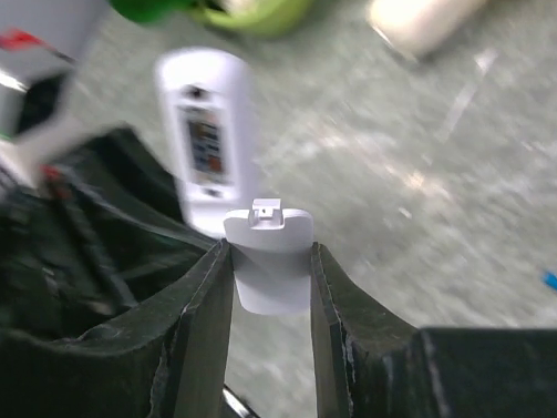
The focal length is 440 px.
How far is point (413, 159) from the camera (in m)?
0.42
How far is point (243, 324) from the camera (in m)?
0.47
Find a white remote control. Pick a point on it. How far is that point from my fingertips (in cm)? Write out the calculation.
Where the fingertips would meet: pixel (271, 251), depth ~ 14.9 cm
White remote control: pixel (204, 85), depth ~ 21.4 cm
Ahead = object depth - fingertip depth = 21.4 - 14.9 = 6.5 cm
Right of the fingertips ~ -3.5 cm
Down from the fingertips ~ -7.3 cm
Straight-line distance = sqrt(ahead**2 + right**2 + down**2) = sqrt(6.5**2 + (-3.5)**2 + (-7.3)**2) = 10.4 cm
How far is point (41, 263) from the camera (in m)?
0.26
